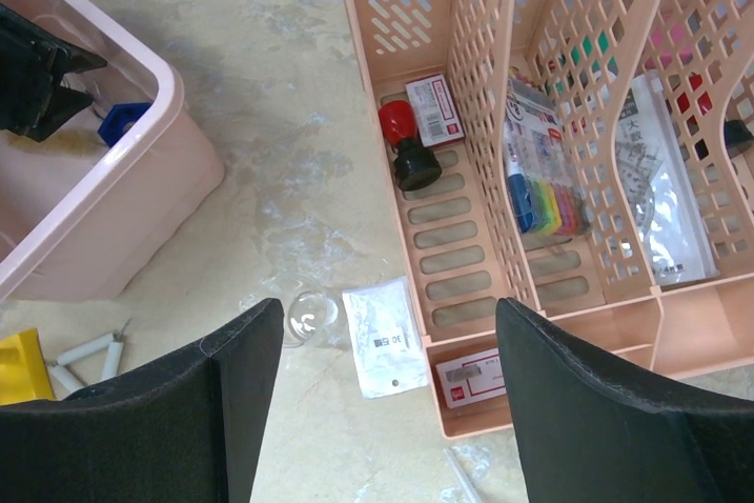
which way to nudge the arm for the pink tub at 58,220, left or right
Tell me briefly. Looks like left.
Along the direction of approach, how far does the pink tub at 58,220 lie ahead of the tips in metres? Tell me briefly. 0.116 m along the approach axis.
